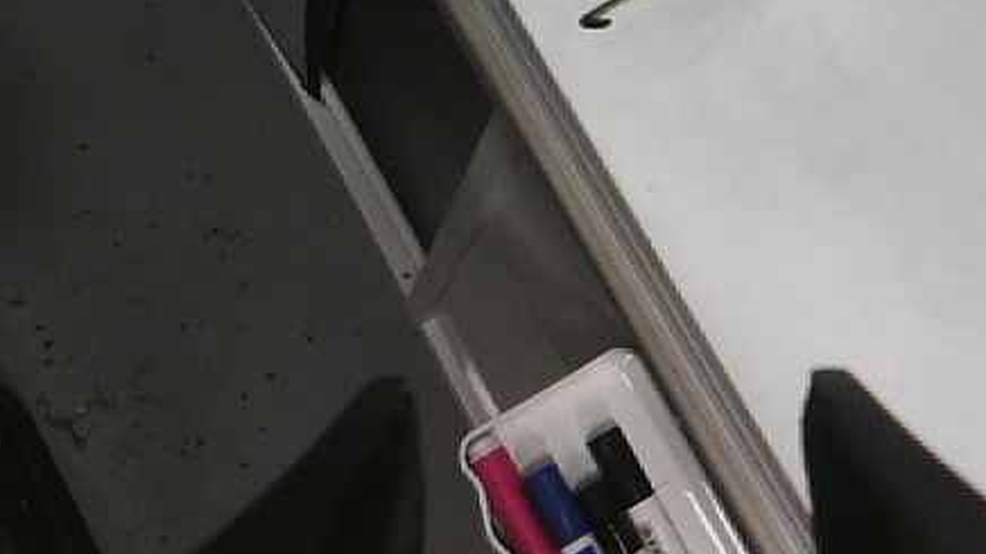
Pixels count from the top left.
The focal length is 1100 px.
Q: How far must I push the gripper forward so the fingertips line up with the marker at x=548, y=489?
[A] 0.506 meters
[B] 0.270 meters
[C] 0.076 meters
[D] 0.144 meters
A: B
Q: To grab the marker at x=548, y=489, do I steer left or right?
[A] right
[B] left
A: B
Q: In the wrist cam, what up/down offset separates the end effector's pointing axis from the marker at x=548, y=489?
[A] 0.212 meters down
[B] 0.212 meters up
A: A
